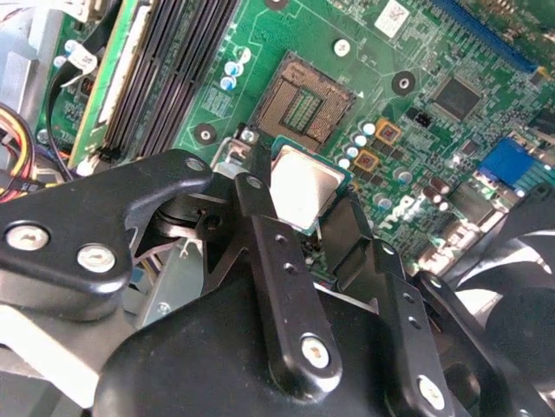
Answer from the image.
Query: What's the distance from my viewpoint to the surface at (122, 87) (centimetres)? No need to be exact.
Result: Somewhere near 16 centimetres.
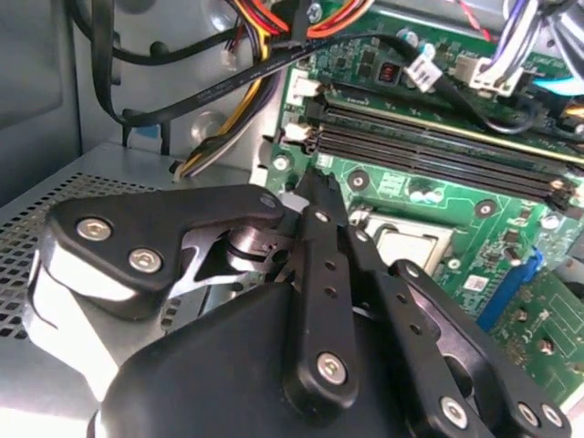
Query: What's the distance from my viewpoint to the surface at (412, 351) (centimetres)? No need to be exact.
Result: Somewhere near 8 centimetres.
